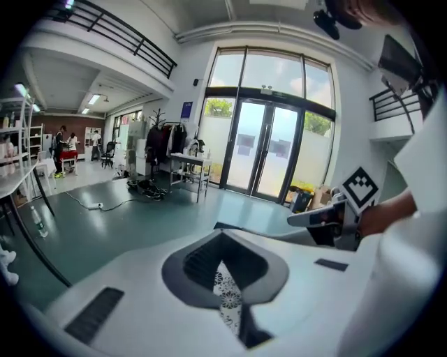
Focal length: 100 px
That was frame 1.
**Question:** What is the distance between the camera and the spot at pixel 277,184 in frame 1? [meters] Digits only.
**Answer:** 2.4

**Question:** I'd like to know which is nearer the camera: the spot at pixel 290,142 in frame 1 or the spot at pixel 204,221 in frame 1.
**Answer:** spot at pixel 204,221 in frame 1

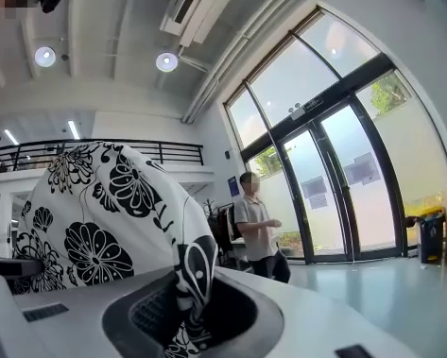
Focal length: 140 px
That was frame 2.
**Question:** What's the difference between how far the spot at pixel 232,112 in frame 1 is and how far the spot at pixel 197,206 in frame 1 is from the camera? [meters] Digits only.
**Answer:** 0.7

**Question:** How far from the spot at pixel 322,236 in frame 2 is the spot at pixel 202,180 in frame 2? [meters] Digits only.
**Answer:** 3.0

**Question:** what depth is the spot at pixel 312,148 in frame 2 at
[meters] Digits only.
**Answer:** 2.4

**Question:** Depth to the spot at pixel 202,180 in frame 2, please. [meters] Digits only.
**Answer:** 3.8

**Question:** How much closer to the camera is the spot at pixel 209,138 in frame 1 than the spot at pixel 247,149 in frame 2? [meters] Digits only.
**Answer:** 0.8

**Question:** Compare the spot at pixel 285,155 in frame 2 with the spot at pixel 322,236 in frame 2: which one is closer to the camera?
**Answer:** spot at pixel 322,236 in frame 2

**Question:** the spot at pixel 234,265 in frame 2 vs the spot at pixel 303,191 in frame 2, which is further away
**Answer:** spot at pixel 234,265 in frame 2

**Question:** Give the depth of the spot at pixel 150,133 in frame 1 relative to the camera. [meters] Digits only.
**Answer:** 1.9

